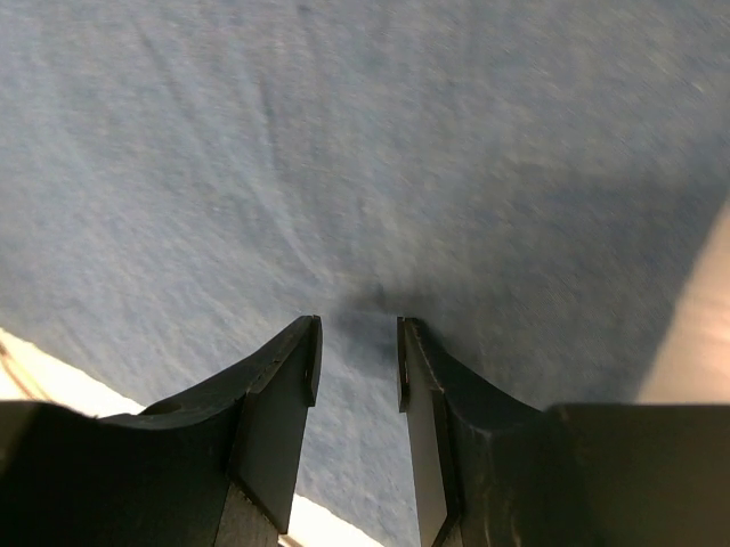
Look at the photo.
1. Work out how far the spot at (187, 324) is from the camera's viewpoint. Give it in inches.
8.3
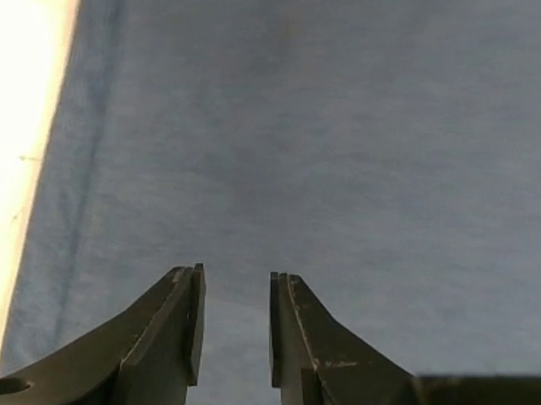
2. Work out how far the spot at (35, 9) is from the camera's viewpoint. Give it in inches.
7.1
